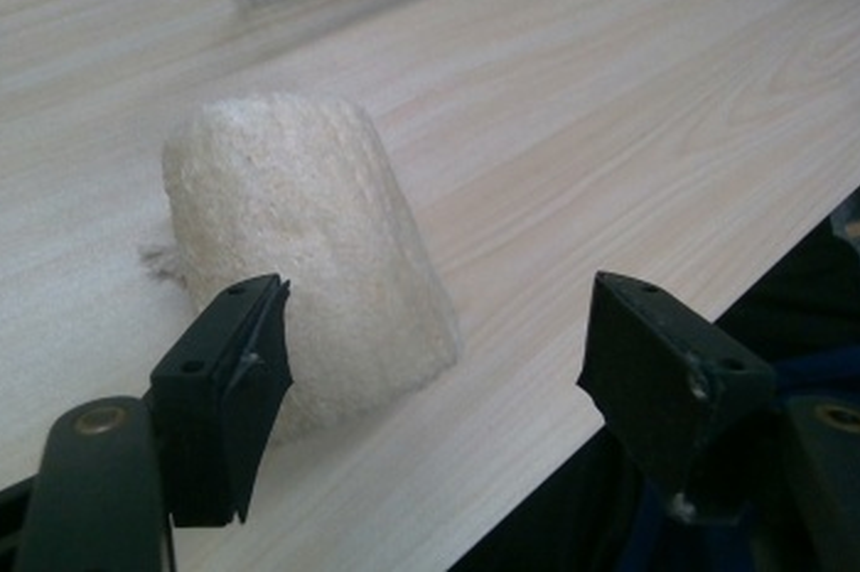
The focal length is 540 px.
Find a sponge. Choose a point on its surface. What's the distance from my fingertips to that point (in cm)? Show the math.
Where the fingertips would meet: pixel (431, 313), depth ≈ 11.4 cm
Sponge: pixel (308, 246), depth ≈ 12.0 cm
Ahead = object depth − fingertip depth = 12.0 − 11.4 = 0.6 cm
Right of the fingertips ≈ -2.7 cm
Down from the fingertips ≈ -1.4 cm
Distance = √(ahead² + right² + down²) = √(0.6² + (-2.7)² + (-1.4)²) = 3.1 cm
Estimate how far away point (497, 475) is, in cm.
19.3
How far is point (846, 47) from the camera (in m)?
0.317
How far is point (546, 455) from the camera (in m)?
0.201
